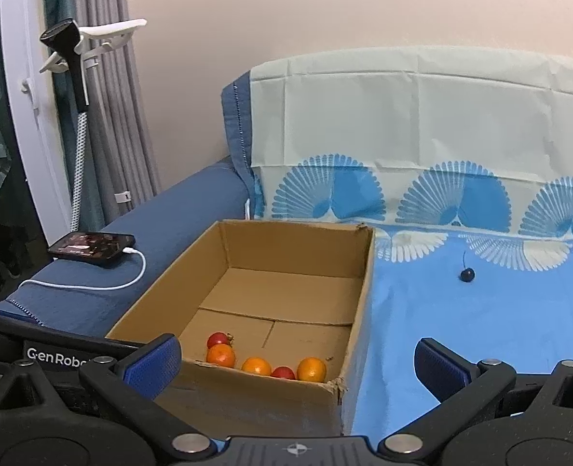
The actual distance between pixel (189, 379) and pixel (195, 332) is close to 7.5 inches.
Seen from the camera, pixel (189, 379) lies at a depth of 13.5 inches.
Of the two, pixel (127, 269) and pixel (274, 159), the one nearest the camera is pixel (127, 269).
